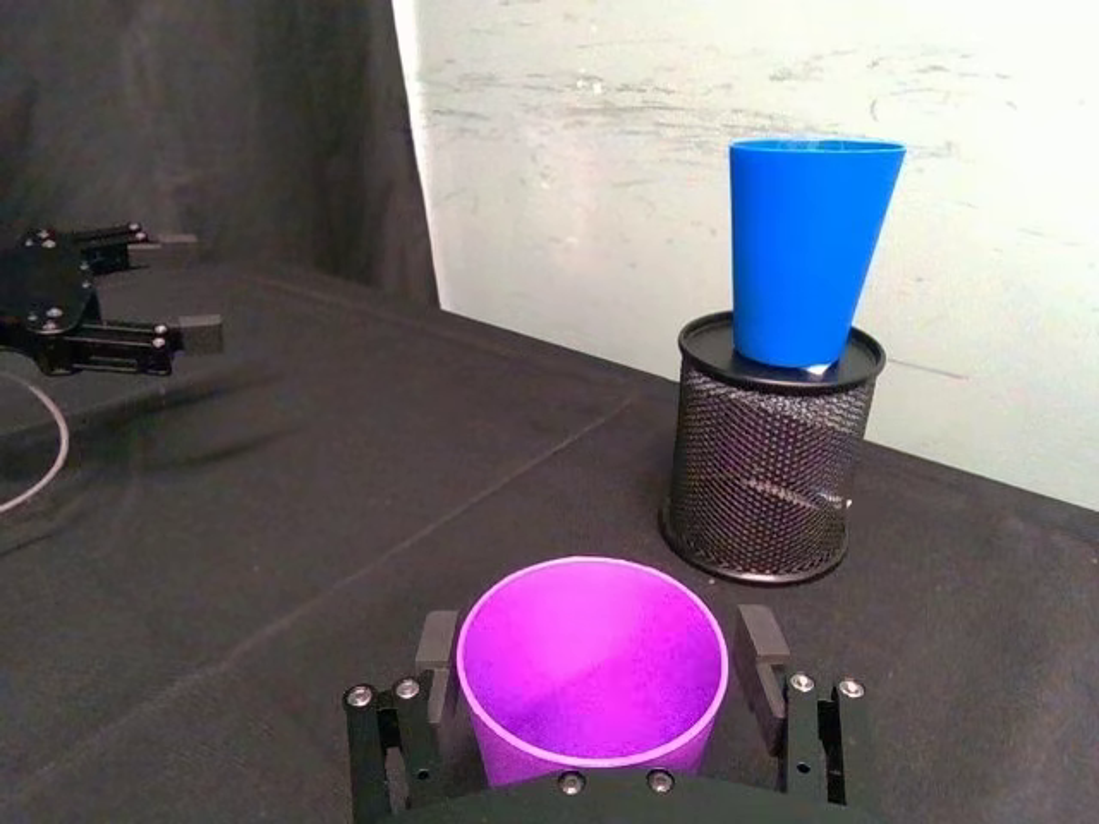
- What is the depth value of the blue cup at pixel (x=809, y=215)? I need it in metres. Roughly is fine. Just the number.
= 0.24
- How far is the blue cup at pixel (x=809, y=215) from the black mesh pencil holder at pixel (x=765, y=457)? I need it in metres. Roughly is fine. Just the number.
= 0.09
